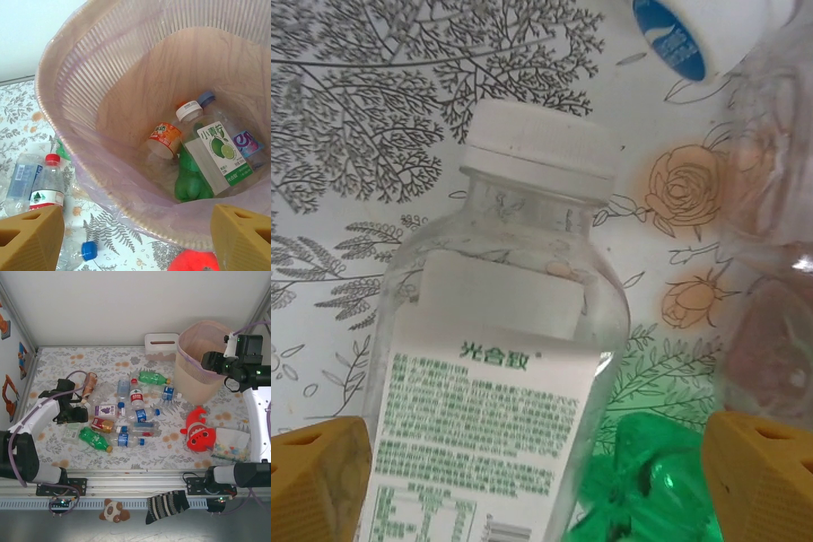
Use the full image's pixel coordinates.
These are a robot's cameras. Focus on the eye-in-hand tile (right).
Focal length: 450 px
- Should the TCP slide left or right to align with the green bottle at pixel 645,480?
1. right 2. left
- 1.
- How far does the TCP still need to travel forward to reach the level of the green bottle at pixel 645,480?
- 22 millimeters
